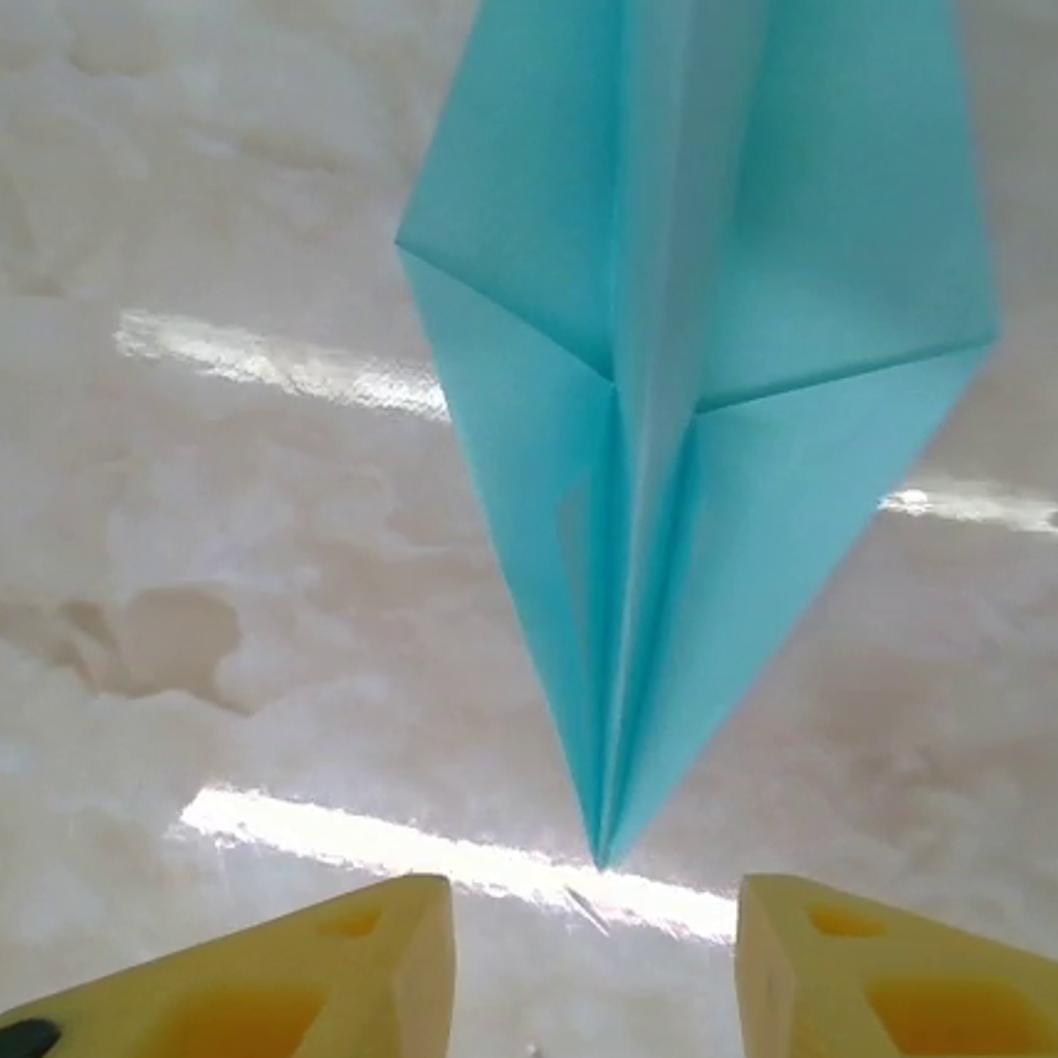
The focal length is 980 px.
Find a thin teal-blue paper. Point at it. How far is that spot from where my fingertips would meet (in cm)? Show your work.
Where the fingertips would meet: at (598, 919), depth ~ 9.3 cm
Thin teal-blue paper: at (693, 238), depth ~ 17.9 cm
Forward = object depth - fingertip depth = 17.9 - 9.3 = 8.6 cm
Right of the fingertips ~ 1.8 cm
Down from the fingertips ~ -9.3 cm
Straight-line distance = sqrt(forward**2 + right**2 + down**2) = sqrt(8.6**2 + 1.8**2 + (-9.3)**2) = 12.8 cm
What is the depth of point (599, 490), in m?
0.19
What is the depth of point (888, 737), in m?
0.20
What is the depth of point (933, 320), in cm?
18.2
